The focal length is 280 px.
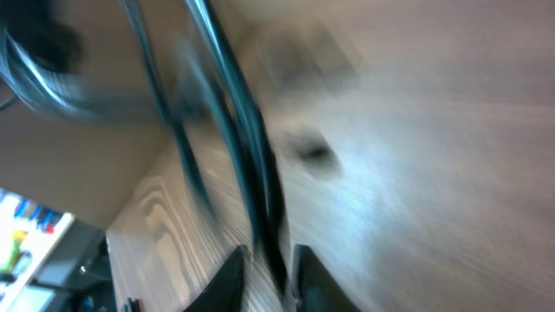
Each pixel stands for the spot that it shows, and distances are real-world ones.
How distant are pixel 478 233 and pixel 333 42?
415mm

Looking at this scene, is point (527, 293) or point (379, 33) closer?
point (527, 293)

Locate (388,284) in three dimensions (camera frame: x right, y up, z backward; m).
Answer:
(0.105, -0.118, -0.256)

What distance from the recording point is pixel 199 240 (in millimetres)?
489

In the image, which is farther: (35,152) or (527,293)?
(35,152)

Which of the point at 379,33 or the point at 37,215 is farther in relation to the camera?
the point at 37,215

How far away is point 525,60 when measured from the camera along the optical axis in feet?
0.909

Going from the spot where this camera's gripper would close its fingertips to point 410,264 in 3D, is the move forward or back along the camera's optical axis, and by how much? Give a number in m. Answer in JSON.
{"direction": "forward", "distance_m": 0.157}

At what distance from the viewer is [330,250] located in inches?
12.28

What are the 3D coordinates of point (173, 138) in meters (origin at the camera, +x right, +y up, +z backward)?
(-0.305, 0.052, -0.852)

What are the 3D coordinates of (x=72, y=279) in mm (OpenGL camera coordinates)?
(-1540, -945, -2119)

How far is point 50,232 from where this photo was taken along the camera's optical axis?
1735 mm

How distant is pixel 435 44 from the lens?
0.364 meters

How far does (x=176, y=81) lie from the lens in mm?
829

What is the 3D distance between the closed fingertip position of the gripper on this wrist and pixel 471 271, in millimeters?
210

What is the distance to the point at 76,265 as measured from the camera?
211.7cm

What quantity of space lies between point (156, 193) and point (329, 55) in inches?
20.94

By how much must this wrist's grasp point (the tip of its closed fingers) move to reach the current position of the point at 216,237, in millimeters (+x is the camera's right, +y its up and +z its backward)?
(-95, -100, -365)

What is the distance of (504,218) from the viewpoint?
0.737ft

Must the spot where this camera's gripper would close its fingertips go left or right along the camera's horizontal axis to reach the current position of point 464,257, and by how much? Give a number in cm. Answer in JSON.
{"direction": "right", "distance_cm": 15.6}

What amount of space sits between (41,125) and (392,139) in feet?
2.688

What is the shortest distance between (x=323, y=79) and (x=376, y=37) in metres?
0.105

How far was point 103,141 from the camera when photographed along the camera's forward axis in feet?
2.559

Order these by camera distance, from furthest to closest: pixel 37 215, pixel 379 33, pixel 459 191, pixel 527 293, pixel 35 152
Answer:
pixel 37 215, pixel 35 152, pixel 379 33, pixel 459 191, pixel 527 293

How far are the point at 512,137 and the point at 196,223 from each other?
0.473 meters

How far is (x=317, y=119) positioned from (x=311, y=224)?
0.175 metres

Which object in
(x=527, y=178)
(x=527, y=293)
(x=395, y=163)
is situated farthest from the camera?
(x=395, y=163)
